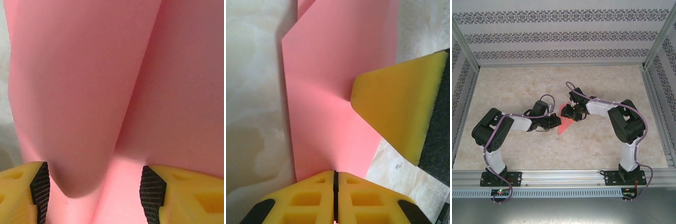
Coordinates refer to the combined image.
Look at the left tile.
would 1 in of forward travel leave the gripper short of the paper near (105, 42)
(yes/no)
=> no
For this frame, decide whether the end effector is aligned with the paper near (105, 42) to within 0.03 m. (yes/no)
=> no
